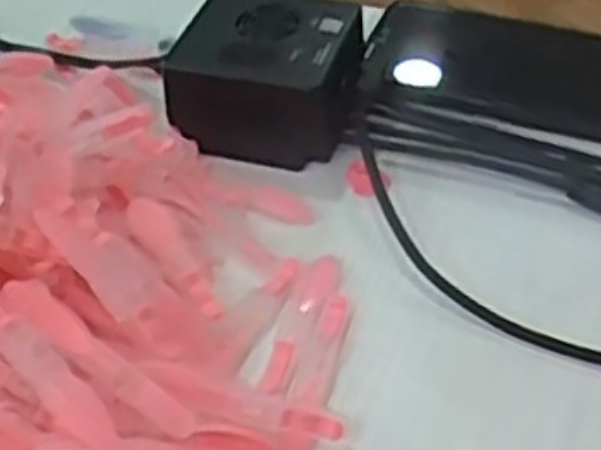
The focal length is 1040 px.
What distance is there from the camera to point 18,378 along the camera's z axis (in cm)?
34.4

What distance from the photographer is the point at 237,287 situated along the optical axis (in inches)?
16.93

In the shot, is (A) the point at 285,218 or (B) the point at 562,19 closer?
(A) the point at 285,218

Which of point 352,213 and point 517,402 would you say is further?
point 352,213

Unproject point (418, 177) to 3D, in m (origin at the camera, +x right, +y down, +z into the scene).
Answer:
(0.054, -0.022, 0.475)

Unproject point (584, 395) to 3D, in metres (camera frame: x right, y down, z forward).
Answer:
(0.105, 0.063, 0.387)

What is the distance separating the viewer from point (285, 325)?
40.1 centimetres

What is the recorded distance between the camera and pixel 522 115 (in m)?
0.491

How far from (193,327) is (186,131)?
12.7cm

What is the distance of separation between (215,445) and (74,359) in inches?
2.22

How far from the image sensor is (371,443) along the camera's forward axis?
0.370 meters

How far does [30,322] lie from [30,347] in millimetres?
10

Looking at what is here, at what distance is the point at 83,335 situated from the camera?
353 mm

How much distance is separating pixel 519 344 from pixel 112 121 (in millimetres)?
190

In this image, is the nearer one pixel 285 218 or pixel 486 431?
pixel 486 431

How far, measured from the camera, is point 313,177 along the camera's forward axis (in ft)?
1.557

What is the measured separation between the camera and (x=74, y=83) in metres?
0.523

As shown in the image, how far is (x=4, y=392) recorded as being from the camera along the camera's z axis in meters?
0.343

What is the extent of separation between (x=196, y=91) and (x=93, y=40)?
10.5 centimetres

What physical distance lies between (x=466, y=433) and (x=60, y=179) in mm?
190

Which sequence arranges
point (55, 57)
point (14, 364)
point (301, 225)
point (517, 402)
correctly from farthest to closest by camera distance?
point (55, 57), point (301, 225), point (517, 402), point (14, 364)

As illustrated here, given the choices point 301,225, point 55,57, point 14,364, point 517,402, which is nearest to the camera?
point 14,364

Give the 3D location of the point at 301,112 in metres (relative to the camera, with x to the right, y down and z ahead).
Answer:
(0.000, -0.049, 0.454)
